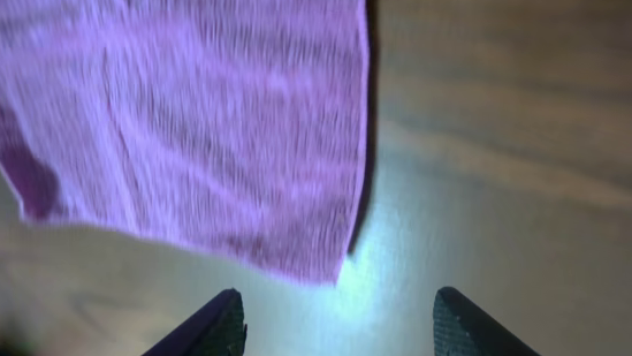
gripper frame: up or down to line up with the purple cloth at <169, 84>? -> up
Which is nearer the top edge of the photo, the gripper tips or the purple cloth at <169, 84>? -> the purple cloth at <169, 84>
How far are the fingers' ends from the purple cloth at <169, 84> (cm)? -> 18.5 cm
